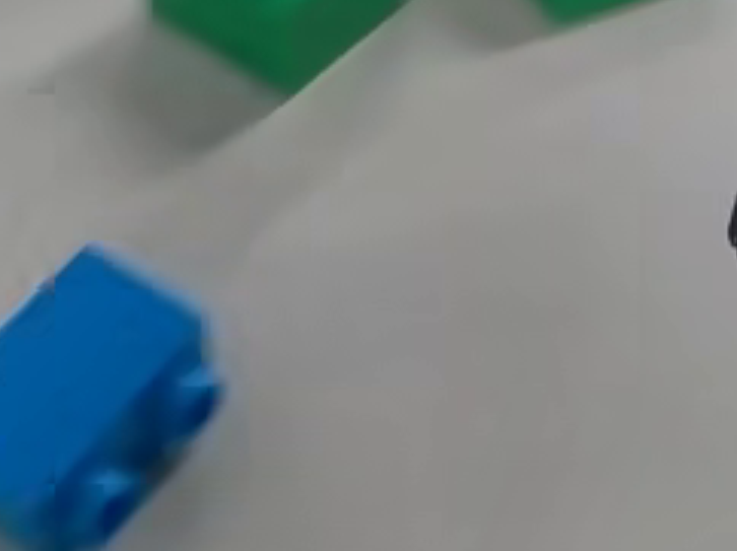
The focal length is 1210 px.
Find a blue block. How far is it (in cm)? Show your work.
Position in the image: (68, 403)
Edge pixels: (1, 327), (156, 482)
Size in pixels = sqrt((156 - 1)**2 + (482 - 327)**2) = 219 px
Physical size ~ 2.6 cm
Depth = focal length * physical size / size in pixels = 1210 * 2.6 / 219 = 14.4 cm
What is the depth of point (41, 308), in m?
0.144
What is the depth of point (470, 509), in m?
0.134
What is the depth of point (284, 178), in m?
0.176
